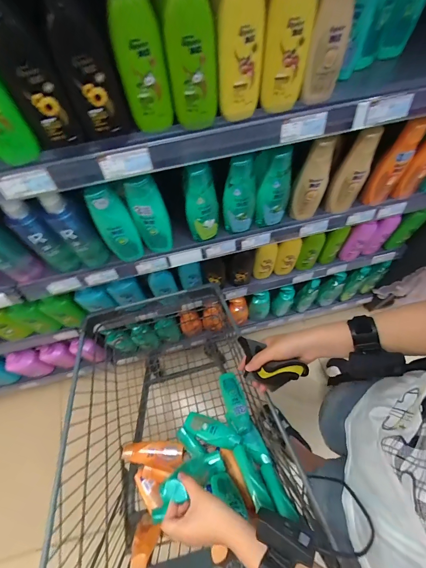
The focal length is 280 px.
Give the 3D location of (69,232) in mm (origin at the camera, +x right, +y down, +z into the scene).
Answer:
(-285, -101, 550)

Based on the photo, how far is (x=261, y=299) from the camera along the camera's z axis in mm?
1106

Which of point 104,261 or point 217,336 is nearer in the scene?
point 104,261

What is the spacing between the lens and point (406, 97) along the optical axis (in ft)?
1.535

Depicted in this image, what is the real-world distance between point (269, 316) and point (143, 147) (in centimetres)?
98.8

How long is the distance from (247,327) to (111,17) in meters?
1.160

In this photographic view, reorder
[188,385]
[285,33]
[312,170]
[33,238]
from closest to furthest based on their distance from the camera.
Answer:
[285,33], [33,238], [312,170], [188,385]

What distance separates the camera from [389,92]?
0.456 m

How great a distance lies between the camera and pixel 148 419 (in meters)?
0.838

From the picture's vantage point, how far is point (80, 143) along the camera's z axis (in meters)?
0.402

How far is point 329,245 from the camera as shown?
0.913 m

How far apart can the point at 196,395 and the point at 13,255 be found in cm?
62.0

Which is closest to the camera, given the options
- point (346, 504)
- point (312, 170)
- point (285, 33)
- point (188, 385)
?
point (285, 33)

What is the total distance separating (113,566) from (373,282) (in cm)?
127.6

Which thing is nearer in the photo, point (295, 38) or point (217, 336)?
point (295, 38)

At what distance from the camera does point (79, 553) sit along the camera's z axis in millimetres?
515

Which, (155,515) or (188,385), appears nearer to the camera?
(155,515)

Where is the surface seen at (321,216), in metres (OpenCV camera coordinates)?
(0.283, -0.176, 0.727)

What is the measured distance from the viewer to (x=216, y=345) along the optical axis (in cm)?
117.7

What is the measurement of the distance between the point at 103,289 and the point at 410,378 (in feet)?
2.403

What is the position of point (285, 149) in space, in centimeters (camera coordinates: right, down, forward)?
(13.3, -24.7, 51.2)

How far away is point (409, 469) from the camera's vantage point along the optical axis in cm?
25.9

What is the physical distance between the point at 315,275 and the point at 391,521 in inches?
31.15
